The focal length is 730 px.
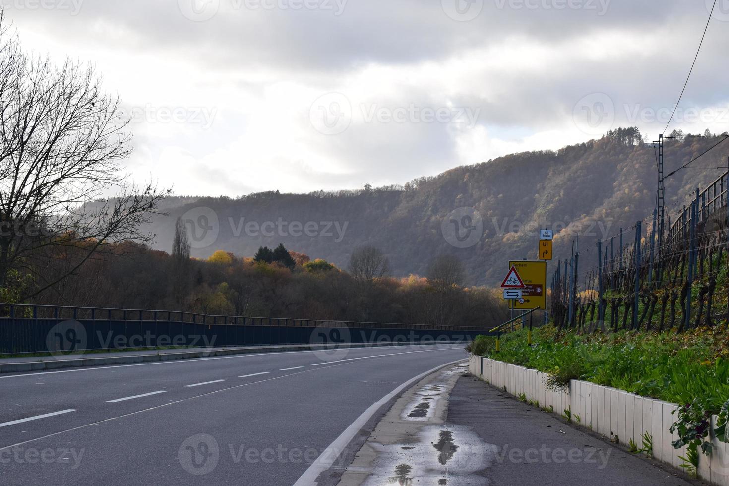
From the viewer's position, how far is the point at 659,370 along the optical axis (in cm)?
816

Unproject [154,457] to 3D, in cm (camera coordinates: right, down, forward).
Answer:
(-199, 204, 689)

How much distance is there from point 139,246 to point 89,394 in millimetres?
21539

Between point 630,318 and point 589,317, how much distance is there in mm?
5508

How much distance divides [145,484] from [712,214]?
24092 mm

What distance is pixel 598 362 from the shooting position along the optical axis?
10164 millimetres

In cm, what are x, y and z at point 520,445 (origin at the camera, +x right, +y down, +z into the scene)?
(179, 232, 833)

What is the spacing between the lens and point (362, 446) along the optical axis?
8.03m

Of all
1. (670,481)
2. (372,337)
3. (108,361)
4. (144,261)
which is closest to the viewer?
(670,481)

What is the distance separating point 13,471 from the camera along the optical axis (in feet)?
20.1

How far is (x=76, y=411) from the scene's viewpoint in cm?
988

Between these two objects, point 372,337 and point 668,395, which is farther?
point 372,337

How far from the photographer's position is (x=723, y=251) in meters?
20.3

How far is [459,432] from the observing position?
9.27 meters

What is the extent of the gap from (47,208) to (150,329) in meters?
5.97

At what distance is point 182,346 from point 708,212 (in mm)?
20904

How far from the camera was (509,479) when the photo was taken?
21.1 feet

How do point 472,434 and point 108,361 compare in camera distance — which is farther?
point 108,361

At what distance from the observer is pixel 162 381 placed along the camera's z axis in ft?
50.0

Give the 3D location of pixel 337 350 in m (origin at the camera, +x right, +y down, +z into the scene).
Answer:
(-1.44, 5.84, 39.31)

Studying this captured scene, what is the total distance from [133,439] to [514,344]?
14328mm

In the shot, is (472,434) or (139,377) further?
(139,377)

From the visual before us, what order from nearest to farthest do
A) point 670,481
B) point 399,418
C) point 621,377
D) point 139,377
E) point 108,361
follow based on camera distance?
point 670,481 → point 621,377 → point 399,418 → point 139,377 → point 108,361
